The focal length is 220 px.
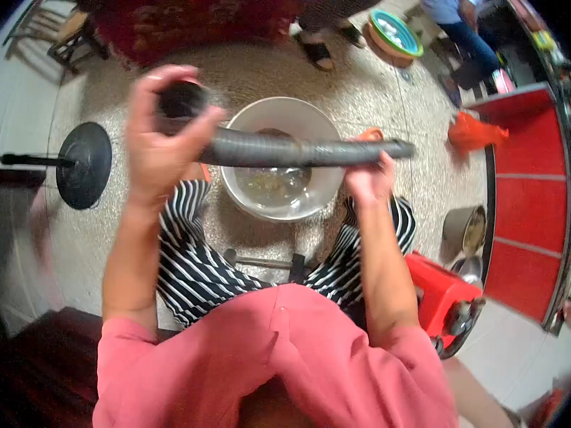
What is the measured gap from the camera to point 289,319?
0.276 metres

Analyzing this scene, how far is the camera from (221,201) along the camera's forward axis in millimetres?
802

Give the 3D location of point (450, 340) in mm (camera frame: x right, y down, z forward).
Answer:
(509, 373, 440)

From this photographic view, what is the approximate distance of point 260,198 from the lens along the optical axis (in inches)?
27.70

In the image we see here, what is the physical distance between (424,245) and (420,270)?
45.5cm

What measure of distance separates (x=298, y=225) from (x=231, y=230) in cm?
25.8

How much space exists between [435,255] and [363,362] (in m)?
1.092

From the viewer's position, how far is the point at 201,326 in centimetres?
24.7

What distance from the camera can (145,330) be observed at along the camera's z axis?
0.201m

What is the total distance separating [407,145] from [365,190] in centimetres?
14.0

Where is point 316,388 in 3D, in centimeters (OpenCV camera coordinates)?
(3.1, 16.6, 15.9)

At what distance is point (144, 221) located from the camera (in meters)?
0.181

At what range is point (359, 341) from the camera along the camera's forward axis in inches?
9.08

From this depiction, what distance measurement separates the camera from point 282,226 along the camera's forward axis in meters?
0.843

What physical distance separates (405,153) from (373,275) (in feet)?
0.767

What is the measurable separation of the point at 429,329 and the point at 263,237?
66.5cm

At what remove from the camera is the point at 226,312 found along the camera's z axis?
282 millimetres

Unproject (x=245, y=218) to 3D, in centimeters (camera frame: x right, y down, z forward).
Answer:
(-15.0, 1.6, 81.7)
